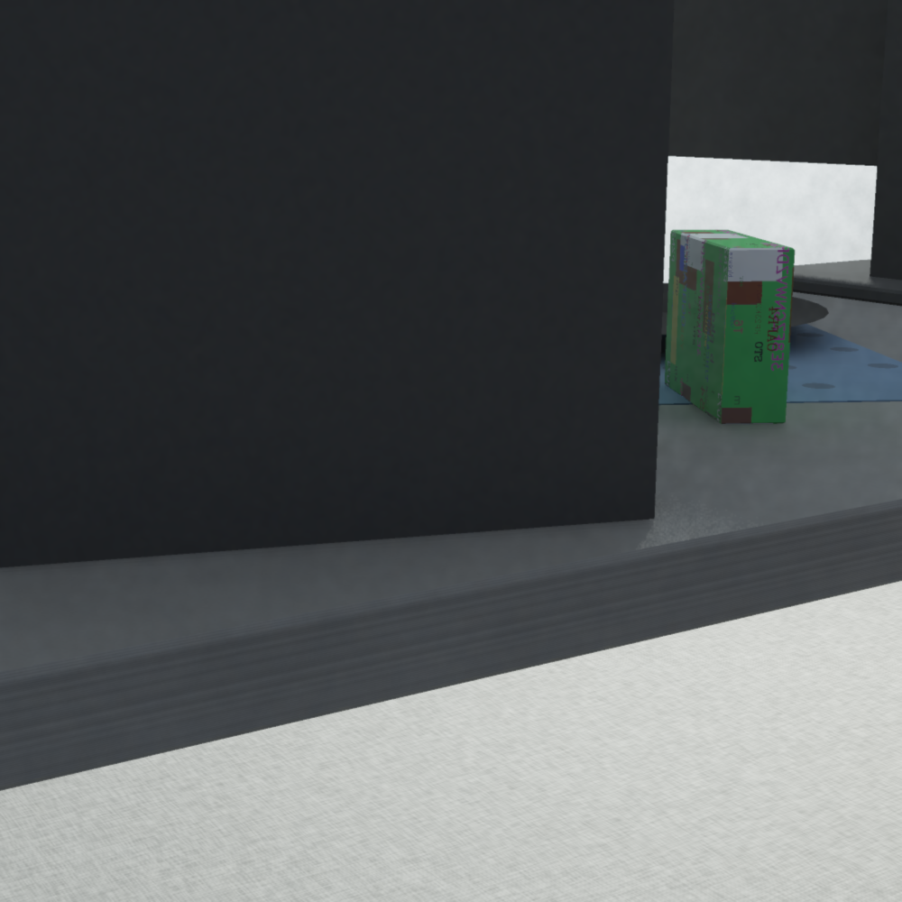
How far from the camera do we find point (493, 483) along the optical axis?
1.572 ft

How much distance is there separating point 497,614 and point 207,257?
0.128 metres

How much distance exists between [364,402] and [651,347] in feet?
0.302

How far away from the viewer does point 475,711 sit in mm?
2171

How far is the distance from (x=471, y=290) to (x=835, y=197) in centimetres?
313.4

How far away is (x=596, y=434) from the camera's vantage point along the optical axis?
486 millimetres

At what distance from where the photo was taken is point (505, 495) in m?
0.481

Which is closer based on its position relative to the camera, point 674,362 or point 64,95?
point 64,95

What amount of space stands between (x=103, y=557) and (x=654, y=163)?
200mm

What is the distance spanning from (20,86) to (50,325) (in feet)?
0.209

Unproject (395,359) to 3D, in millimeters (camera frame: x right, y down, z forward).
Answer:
(-16, -27, 462)

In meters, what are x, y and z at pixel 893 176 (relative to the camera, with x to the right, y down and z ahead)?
(0.305, -0.189, 1.084)

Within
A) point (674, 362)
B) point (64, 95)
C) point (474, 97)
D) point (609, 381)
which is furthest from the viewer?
point (674, 362)

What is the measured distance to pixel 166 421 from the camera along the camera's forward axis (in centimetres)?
44.5

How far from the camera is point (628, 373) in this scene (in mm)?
485

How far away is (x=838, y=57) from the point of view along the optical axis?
1.141m

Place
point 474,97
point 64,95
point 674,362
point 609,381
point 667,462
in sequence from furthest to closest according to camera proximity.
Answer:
point 674,362
point 667,462
point 609,381
point 474,97
point 64,95

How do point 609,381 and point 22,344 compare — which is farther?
point 609,381

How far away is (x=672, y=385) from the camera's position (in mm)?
717

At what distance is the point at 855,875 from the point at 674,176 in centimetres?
197.9

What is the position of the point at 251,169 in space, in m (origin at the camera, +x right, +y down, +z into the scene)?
(-0.056, -0.078, 0.437)

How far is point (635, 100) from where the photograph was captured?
1.530 ft
